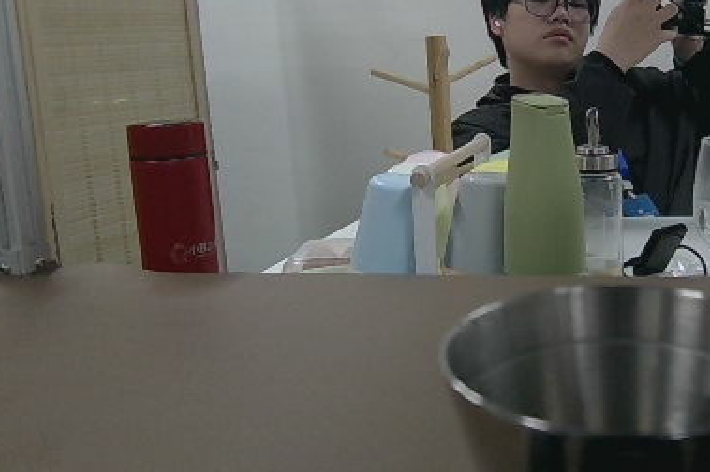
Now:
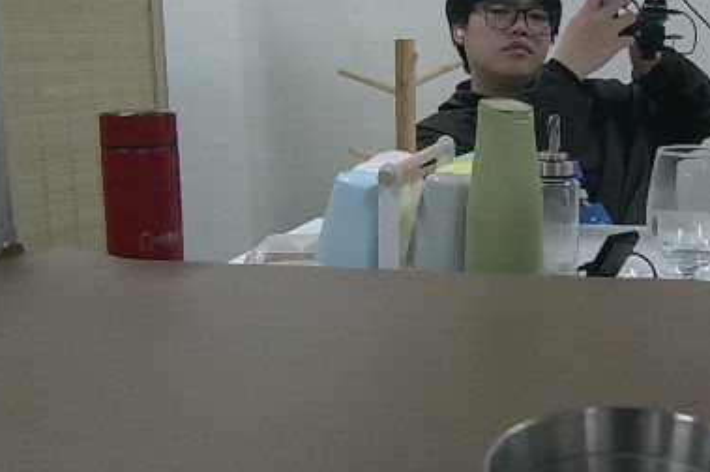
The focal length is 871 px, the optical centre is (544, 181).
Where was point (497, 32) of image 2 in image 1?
[538, 19]
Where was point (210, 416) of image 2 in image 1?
[233, 444]
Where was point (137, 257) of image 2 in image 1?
[170, 270]
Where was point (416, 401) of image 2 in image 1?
[450, 422]
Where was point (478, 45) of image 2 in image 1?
[518, 34]
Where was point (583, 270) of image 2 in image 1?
[629, 266]
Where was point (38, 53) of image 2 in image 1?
[77, 66]
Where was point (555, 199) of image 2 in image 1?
[597, 194]
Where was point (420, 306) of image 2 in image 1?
[456, 314]
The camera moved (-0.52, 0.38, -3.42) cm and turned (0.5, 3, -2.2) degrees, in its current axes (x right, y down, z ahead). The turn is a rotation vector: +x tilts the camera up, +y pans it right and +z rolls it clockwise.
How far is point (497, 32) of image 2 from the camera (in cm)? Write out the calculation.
Match in image 1: (538, 19)
Lens distortion: small
Without the rotation = (538, 19) rotated by (-0.5, -3, 2.2) degrees = (498, 26)
Disparity in y = 26 − 32 = -6 px, too small to triangulate
Depth by eye ≈ 136.0 cm
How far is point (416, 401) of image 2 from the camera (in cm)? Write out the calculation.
Match in image 1: (450, 422)
Lens distortion: small
Without the rotation = (450, 422) rotated by (-0.5, -3, 2.2) degrees = (394, 427)
Disparity in y = 427 − 401 = 26 px
Pixels from centre = 427 − 181 = 246 px
Depth = (focal length × move down − pixels from centre × move ahead) / disparity = (871 × 0.38 − 246 × (-3.42)) / 26 = (330.98 − (-841.32)) / 26 = 1172.3 / 26 = 45.1 cm
